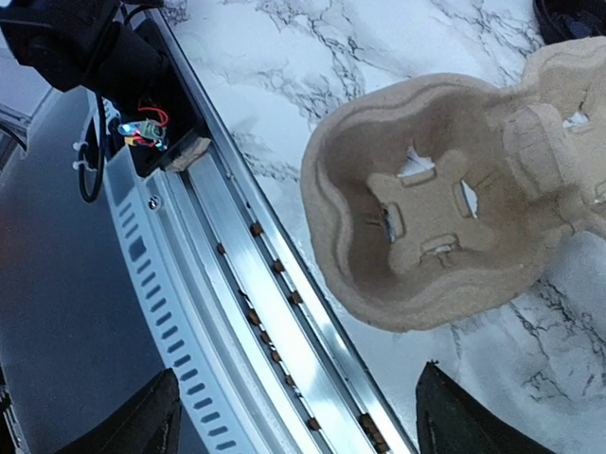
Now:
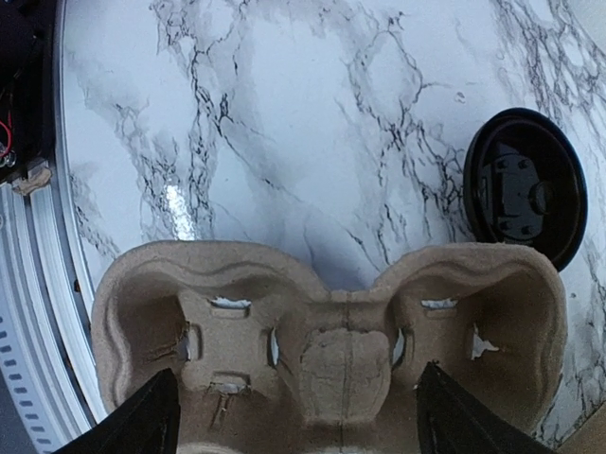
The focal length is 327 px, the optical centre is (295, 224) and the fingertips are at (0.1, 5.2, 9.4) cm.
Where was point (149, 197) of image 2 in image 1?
[315, 119]
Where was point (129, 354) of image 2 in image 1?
[347, 207]
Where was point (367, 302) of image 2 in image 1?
[526, 89]
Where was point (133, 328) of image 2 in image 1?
[344, 190]
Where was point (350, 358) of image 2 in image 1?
[538, 118]
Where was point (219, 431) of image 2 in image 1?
[455, 265]
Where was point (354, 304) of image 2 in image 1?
[517, 95]
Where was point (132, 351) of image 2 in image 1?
[349, 205]
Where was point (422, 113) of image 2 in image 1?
[492, 7]
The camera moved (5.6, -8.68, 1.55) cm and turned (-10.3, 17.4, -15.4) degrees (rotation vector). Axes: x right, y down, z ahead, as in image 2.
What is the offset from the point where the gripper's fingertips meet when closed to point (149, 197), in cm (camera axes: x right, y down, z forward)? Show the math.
Match in image 1: (315, 119)
Lens distortion: small
Without the rotation = (315, 119) rotated by (10.3, -17.4, 15.4) degrees = (252, 44)
Disparity in y = 44 − 197 = -153 px
Pixels from centre = 44 − 224 = -180 px
Depth = (focal length × move down − pixels from centre × move ahead) / disparity = (327 × (-8.68) − (-180) × 1.55) / (-153) = (-2838.36 − (-279)) / (-153) = -2559.36 / (-153) = 16.7 cm
Right of the camera ≈ -8.0 cm
Down from the camera ≈ -1.5 cm
Offset = (right, down, depth) − fingertips = (-8.0, -1.5, 16.7) − (0.1, 5.2, 9.4) = (-8.1, -6.7, 7.3) cm
Is that point where the fingertips would close? no
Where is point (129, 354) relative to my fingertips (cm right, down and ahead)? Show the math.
Match in image 1: (347, 207)
Lens distortion: too large to triangulate
Depth by eye ≈ 11.9 cm
Right of the camera ≈ -7.0 cm
Down from the camera ≈ 5.5 cm
Offset = (right, down, depth) − fingertips = (-7.0, 5.5, 11.9) − (0.1, 5.2, 9.4) = (-7.1, 0.3, 2.5) cm
Is that point where the fingertips would close? no
